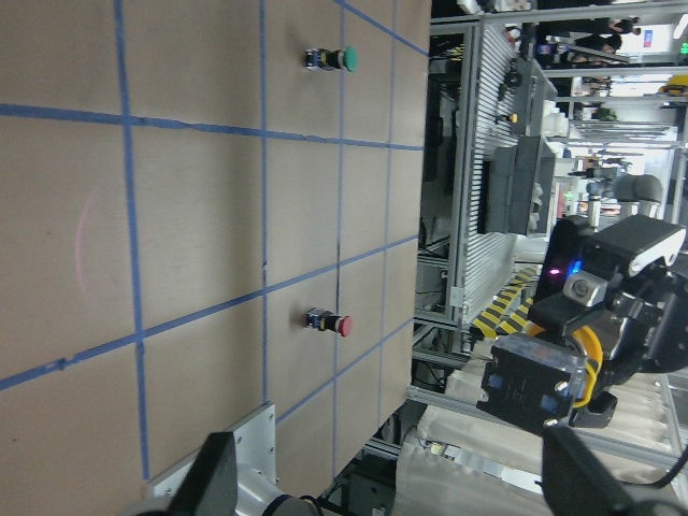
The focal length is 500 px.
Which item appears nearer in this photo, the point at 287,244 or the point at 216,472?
the point at 216,472

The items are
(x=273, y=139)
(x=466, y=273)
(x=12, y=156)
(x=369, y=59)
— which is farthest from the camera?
(x=466, y=273)

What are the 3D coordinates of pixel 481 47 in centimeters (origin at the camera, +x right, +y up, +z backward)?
(49.9, 79.1, -185.6)

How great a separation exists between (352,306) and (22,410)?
69.4 cm

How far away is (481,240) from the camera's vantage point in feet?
7.219

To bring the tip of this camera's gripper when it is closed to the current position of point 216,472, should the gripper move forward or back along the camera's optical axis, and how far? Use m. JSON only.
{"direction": "back", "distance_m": 0.036}

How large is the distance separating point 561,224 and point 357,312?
79.2cm

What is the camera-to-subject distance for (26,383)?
46.9cm

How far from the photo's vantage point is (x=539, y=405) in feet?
1.034

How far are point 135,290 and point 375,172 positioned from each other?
657 millimetres

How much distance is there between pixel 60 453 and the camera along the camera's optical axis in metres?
0.511

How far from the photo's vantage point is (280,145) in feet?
2.542

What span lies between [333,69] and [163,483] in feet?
2.165

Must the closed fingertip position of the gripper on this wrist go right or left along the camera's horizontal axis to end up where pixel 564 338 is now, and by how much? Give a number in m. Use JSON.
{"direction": "right", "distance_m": 0.130}

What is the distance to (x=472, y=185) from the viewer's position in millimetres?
2006

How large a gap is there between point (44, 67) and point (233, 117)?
10.11 inches

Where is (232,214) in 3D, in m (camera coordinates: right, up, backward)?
(-0.160, 0.064, -0.696)

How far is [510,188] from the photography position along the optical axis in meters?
2.103

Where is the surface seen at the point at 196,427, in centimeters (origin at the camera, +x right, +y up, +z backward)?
(-20.9, -23.1, -68.9)

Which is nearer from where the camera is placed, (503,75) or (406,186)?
(406,186)

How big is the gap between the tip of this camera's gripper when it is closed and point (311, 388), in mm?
836

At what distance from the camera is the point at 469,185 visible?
1.981 m

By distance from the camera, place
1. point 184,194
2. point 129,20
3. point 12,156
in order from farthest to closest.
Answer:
point 184,194
point 129,20
point 12,156

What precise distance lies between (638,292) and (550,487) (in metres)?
0.237

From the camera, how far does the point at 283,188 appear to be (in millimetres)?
796

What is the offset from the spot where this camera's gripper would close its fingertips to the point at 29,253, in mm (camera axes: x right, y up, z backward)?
(-303, 64, -295)

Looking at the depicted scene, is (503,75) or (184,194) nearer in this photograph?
(184,194)
